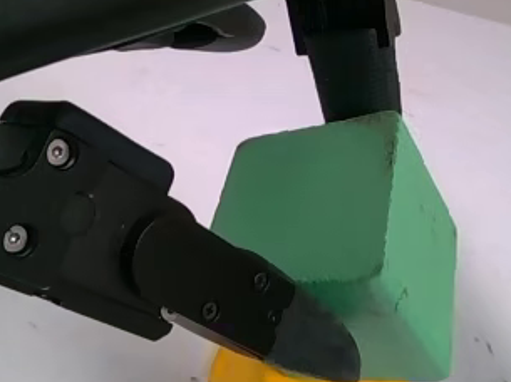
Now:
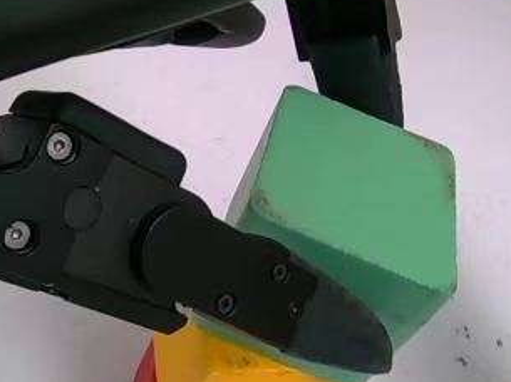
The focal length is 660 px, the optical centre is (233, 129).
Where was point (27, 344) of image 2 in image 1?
out of view
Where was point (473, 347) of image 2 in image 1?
out of view
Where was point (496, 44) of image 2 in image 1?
out of view
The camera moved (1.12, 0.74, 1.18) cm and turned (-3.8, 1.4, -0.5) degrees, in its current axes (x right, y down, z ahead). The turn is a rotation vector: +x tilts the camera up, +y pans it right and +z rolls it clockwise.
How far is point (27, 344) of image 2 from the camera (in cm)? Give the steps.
In image 1: out of view, so can't triangulate
Estimated depth: about 23.3 cm
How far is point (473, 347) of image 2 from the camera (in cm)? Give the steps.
In image 1: out of view, so can't triangulate
Estimated depth: about 30.6 cm
